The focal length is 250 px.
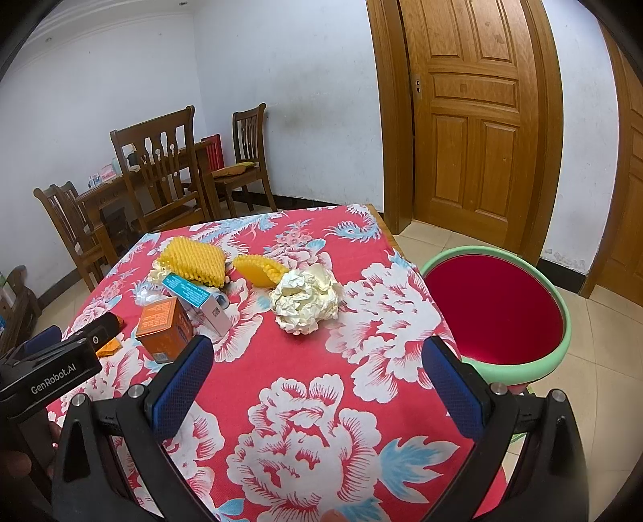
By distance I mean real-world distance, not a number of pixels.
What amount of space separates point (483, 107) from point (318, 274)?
1.451 m

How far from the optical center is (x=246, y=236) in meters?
0.433

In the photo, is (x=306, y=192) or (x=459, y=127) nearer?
(x=459, y=127)

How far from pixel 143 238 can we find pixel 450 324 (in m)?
0.723

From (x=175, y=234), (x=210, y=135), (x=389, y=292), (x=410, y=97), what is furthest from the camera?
(x=210, y=135)

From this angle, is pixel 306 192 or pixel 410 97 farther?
pixel 306 192

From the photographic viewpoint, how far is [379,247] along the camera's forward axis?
0.345 metres

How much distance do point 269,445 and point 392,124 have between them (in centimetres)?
141.8

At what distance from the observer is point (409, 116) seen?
122.1cm

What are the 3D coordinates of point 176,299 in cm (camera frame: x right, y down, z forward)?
(-14.9, 3.5, 22.5)

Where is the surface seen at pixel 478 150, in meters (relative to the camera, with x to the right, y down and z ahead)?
(0.916, -0.665, 1.092)

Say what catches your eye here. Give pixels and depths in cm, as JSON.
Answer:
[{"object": "crumpled paper ball", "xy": [306, 301], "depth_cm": 21.4}]

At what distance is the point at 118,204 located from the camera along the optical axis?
5.511 ft

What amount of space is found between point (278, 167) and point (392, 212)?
100.0 centimetres

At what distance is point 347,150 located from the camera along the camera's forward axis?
4.683ft

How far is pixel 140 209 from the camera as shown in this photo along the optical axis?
91.3 cm

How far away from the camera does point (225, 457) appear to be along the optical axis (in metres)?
0.131

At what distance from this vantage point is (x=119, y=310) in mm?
284
